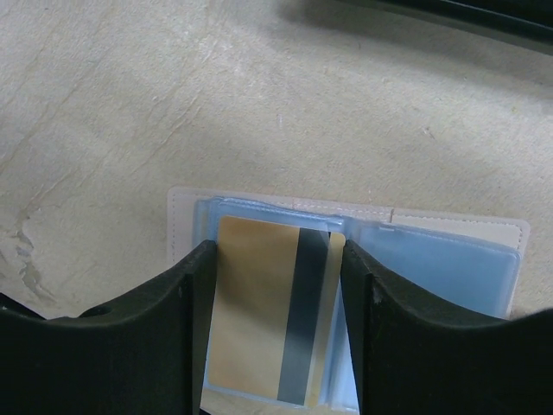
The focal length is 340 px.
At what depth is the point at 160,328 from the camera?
0.075 metres

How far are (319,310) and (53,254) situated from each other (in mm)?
138

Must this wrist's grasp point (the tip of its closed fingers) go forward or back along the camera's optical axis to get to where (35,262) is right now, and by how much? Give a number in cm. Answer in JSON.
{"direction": "forward", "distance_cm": 2.5}

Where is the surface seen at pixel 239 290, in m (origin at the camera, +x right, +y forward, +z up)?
(-0.019, 0.149, -0.035)

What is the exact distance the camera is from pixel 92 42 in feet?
0.471

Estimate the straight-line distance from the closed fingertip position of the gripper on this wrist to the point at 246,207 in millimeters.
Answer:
23

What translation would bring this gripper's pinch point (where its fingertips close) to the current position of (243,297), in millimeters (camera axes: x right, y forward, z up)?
(-16, 0, -22)

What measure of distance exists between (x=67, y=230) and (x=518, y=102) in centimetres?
21.1

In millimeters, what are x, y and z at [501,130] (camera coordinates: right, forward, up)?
(89, 136, 33)

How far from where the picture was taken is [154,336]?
0.236 feet

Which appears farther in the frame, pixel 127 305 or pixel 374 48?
pixel 374 48

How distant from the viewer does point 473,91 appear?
0.439 feet

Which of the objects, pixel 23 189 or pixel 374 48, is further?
pixel 23 189

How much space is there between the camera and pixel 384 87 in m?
0.137

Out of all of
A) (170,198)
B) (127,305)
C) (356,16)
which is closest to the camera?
(127,305)

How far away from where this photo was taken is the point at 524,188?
0.462 feet

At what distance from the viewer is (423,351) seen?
60 millimetres

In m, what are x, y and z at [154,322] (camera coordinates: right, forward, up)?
(-0.027, 0.072, -0.024)

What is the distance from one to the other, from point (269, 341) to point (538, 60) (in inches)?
6.25

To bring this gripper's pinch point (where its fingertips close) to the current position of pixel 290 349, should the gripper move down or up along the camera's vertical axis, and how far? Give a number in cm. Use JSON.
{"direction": "down", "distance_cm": 4.6}

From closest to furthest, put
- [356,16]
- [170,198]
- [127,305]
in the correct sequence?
1. [127,305]
2. [356,16]
3. [170,198]

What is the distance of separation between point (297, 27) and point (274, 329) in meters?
0.128

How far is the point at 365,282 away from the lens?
101 mm

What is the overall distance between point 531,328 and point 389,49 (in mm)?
123

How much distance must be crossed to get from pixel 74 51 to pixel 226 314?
13.3 centimetres

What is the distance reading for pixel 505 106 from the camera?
0.439 feet

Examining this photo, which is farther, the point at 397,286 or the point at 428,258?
the point at 428,258
